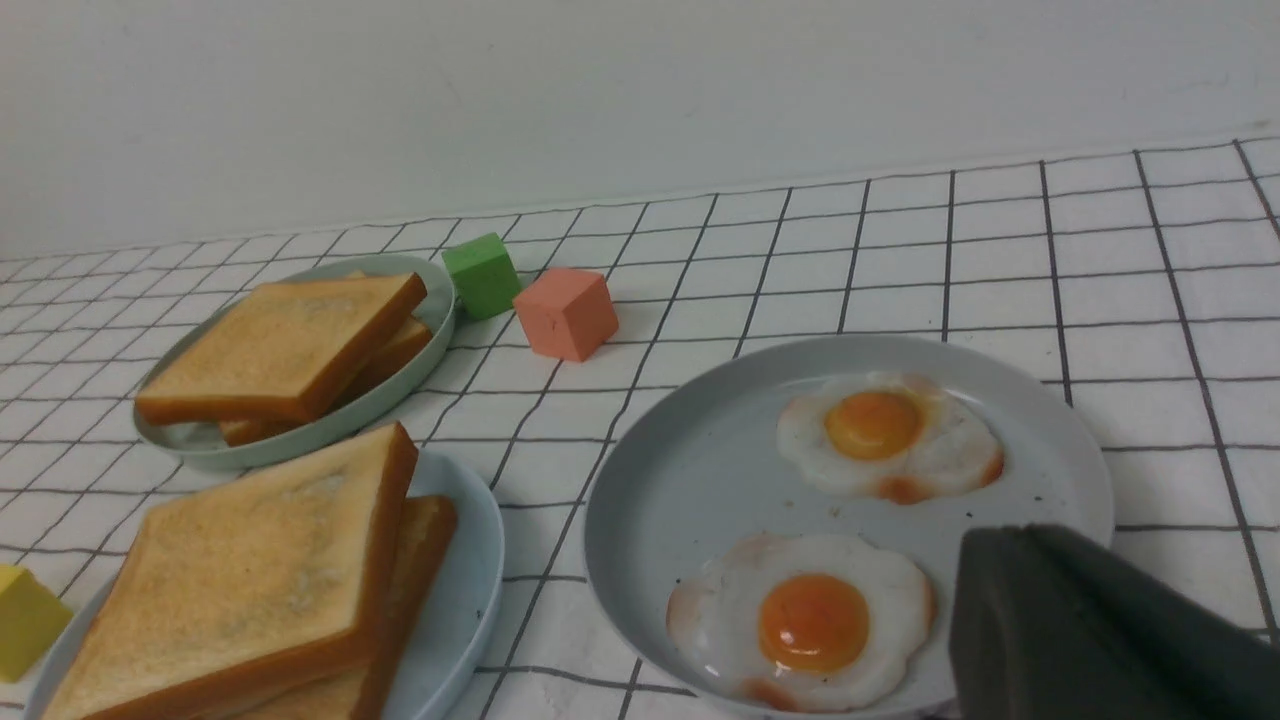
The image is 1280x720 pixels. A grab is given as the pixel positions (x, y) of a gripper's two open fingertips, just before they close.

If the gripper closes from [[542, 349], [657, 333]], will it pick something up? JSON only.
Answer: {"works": false, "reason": "finger_hits_object"}

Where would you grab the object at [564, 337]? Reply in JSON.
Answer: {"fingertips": [[526, 354], [618, 303]]}

